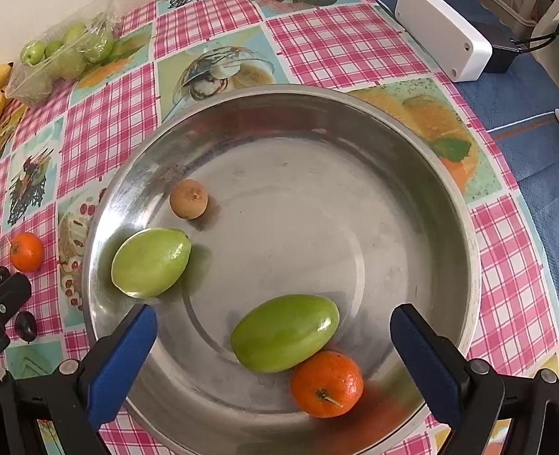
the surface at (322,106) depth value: 0.17 m.
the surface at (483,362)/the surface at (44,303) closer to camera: The surface at (483,362).
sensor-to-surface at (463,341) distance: 0.11 m.
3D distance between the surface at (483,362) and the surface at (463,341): 0.06 m.
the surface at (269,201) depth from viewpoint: 0.19 m.
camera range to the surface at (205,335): 0.16 m.
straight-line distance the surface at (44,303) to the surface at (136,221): 0.13 m.
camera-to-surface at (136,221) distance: 0.18 m.
